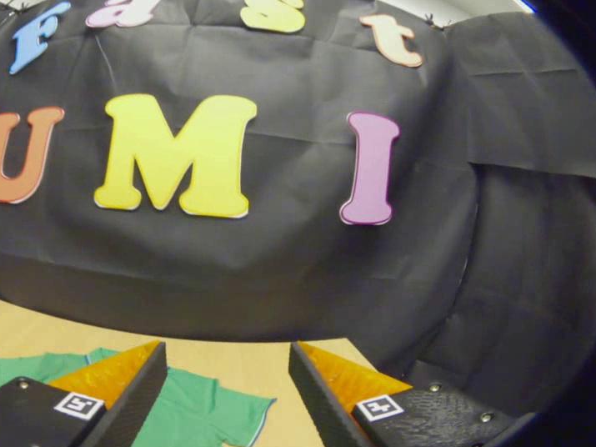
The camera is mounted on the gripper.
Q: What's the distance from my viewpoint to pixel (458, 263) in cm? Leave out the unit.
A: 81
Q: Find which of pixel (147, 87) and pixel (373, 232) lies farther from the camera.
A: pixel (373, 232)
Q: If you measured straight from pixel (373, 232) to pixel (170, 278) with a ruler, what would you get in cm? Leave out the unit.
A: 53
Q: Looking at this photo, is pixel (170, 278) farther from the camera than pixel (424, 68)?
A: No
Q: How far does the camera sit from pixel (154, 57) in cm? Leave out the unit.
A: 50
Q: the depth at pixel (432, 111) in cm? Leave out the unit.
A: 71
